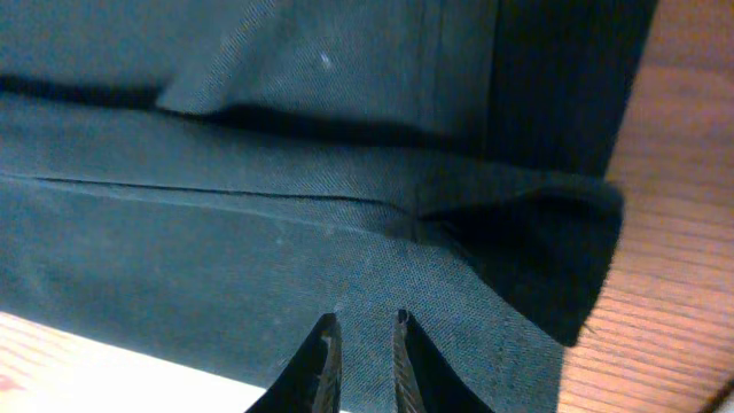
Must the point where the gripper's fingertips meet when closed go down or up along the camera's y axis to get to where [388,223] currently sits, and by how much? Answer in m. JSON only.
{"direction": "up", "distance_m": 0.029}

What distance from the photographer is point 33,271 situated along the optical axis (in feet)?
0.559

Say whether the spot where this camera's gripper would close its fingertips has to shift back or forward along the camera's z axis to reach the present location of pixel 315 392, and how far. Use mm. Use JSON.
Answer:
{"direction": "back", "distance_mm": 36}

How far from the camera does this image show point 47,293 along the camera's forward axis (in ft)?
0.567

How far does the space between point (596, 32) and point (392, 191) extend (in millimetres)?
68

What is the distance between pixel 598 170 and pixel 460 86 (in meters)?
0.045

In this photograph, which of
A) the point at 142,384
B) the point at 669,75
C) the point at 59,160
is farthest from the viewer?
the point at 142,384

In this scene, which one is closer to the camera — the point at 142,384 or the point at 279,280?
the point at 279,280

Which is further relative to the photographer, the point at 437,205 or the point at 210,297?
the point at 210,297

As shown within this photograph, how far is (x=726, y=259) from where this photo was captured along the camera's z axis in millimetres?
103

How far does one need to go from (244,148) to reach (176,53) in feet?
0.133

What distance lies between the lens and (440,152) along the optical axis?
0.112 m

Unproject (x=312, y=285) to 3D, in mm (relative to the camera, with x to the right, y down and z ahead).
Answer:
(-19, 30, 137)

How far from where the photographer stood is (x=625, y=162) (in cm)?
10.2

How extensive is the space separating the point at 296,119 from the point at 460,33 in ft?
0.185

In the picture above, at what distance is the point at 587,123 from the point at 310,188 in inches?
3.26

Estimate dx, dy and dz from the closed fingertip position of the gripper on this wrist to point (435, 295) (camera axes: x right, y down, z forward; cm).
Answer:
(2.5, -0.4, 3.2)

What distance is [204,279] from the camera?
0.149 meters

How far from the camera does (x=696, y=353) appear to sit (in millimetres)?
112

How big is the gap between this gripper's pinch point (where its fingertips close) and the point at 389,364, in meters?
0.050

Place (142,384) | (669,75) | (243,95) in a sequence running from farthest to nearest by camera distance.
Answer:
(142,384) → (243,95) → (669,75)

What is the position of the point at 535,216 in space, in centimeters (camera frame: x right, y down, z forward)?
(4.9, 0.3, 10.6)

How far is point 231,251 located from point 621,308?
134mm

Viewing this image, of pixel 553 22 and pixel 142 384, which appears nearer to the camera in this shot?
pixel 553 22

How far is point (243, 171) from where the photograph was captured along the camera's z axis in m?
0.125

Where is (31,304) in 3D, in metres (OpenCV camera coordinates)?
(-0.160, 0.048, 0.177)

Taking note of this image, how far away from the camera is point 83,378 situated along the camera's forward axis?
18.6 cm
